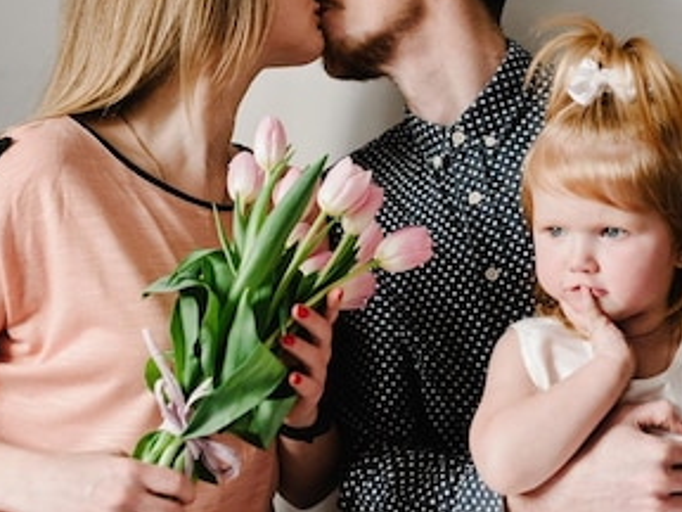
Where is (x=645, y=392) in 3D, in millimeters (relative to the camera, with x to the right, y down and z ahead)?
(352, 158, 1541)

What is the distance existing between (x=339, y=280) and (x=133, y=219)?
318mm

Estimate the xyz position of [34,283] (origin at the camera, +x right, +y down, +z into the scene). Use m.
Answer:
(-0.34, 0.03, 1.53)

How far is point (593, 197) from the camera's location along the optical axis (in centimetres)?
149

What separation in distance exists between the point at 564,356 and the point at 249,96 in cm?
68

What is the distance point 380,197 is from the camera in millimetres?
1357

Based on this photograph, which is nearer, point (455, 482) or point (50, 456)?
point (50, 456)

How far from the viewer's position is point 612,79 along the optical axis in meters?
1.54

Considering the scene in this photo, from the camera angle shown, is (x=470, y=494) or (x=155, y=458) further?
(x=470, y=494)

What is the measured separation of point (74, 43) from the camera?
5.38ft

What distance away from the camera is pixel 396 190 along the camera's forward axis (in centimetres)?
181

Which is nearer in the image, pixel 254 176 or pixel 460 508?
pixel 254 176

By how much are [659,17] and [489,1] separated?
265 mm

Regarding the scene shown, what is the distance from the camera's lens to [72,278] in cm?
152

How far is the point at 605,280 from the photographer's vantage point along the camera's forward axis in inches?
58.7

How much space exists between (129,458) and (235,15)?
0.56 metres

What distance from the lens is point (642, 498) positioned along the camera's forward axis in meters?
1.45

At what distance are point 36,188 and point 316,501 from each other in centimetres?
57

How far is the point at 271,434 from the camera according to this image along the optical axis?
132 centimetres

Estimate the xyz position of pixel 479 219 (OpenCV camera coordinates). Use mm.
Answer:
(181, -48, 1756)

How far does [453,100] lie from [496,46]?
11 cm
